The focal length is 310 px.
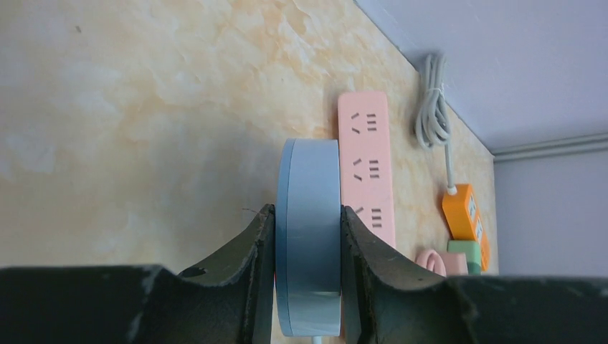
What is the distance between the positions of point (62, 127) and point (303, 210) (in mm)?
123

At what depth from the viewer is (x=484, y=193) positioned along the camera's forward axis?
2.082 ft

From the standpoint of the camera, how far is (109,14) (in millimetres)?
167

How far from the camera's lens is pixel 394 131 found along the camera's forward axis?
0.38 metres

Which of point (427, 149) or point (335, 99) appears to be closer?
point (335, 99)

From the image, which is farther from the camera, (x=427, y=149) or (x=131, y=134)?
(x=427, y=149)

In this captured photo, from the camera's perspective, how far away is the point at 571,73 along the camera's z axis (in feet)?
1.56

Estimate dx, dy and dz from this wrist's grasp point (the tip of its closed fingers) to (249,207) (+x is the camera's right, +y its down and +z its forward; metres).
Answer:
(-0.042, 0.006, 0.069)

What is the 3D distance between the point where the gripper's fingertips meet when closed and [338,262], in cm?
3.2

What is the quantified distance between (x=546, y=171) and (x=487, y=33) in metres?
0.47

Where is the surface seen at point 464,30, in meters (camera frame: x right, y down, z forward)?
(0.212, -0.193, 0.417)

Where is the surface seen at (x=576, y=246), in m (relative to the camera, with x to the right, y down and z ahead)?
(0.559, 0.155, 0.639)

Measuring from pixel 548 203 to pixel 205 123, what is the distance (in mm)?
788

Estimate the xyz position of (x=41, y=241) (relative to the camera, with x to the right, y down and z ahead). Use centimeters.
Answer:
(-11.9, 3.1, 13.6)

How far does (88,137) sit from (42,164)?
0.02 m

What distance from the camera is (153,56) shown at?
181mm

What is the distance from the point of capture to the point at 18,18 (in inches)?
5.50

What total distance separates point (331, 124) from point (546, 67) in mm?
402

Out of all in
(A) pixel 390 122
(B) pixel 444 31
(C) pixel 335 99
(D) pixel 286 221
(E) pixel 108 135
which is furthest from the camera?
(B) pixel 444 31

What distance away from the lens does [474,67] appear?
487 millimetres

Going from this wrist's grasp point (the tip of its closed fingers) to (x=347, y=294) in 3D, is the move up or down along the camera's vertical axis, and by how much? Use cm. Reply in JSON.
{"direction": "down", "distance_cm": 2.2}

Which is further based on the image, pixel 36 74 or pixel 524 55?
pixel 524 55

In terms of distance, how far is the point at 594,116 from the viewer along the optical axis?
584 mm

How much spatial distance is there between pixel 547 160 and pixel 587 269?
242 millimetres

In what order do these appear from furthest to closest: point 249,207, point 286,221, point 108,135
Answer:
point 249,207 > point 108,135 > point 286,221

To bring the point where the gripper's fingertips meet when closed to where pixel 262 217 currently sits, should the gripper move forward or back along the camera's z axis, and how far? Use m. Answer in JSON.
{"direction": "back", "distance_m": 0.024}

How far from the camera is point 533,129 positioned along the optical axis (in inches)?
25.86
